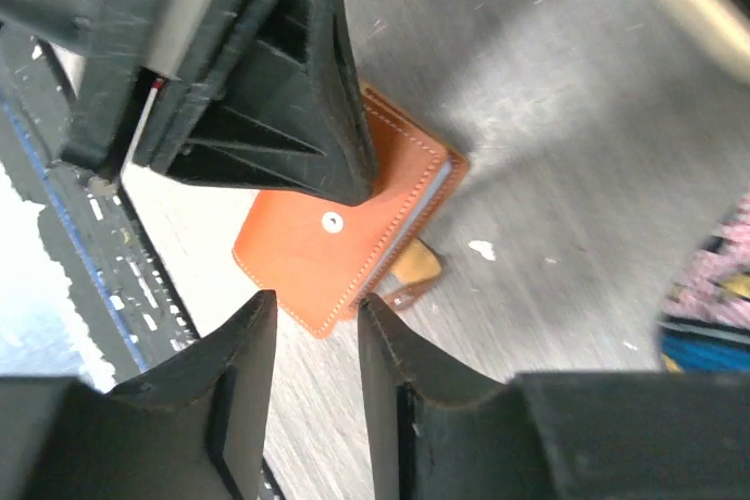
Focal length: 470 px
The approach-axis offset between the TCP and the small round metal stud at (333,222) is 2.1 inches.
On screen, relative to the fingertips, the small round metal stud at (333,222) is higher.
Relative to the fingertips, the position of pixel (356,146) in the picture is higher.
